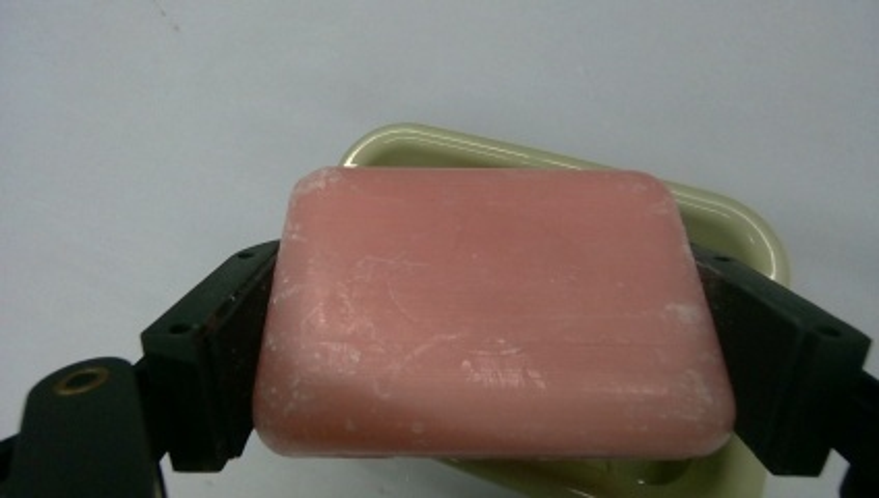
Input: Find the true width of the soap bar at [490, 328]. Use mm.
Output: 51 millimetres.
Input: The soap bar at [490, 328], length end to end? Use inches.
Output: 2.8 inches.
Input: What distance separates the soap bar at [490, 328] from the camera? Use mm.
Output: 70 millimetres.
